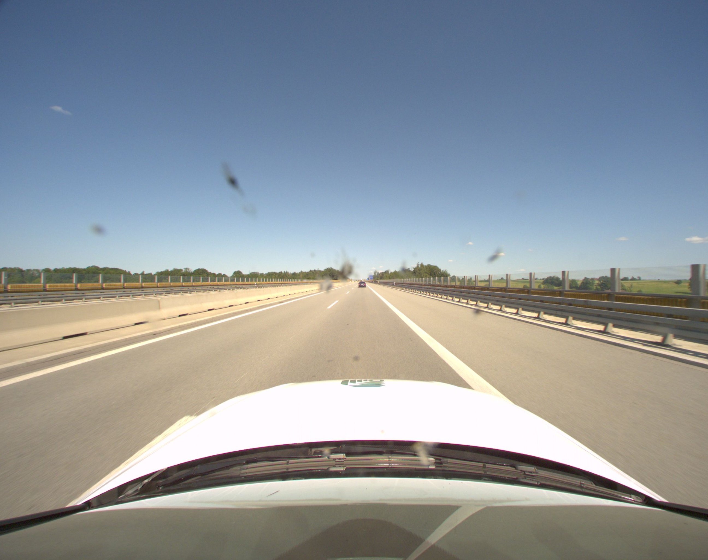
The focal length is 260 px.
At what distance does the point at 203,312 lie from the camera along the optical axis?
484 inches

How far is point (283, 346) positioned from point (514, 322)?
763cm

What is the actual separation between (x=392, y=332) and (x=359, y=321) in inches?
100

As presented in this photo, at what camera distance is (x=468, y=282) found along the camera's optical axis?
20.1 meters

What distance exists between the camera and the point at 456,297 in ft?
68.8

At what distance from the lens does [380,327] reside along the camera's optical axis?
8.62 metres

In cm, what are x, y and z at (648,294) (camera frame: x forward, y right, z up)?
(721, 789, -43)

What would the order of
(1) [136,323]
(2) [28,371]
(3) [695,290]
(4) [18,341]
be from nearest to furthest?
(2) [28,371] → (4) [18,341] → (3) [695,290] → (1) [136,323]

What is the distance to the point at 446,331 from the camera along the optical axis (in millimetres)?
7844

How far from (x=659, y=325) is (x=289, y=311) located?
1302 centimetres

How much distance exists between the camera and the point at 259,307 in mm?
16156

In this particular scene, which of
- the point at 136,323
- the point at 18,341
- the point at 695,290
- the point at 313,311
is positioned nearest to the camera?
the point at 18,341

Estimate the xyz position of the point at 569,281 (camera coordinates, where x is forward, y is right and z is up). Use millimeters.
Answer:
(10127, 8034, -107)

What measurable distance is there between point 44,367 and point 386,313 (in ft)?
34.3

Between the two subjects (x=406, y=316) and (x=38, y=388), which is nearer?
(x=38, y=388)

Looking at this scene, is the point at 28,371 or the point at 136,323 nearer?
the point at 28,371

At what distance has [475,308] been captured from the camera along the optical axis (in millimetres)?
13500

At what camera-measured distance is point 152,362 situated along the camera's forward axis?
525 centimetres

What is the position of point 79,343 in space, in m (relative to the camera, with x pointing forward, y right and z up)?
(6.44, -6.81, -1.56)

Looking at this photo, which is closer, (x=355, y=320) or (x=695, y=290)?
(x=695, y=290)

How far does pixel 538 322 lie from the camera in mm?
8668

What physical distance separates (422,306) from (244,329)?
979cm

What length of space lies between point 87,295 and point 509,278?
101 ft
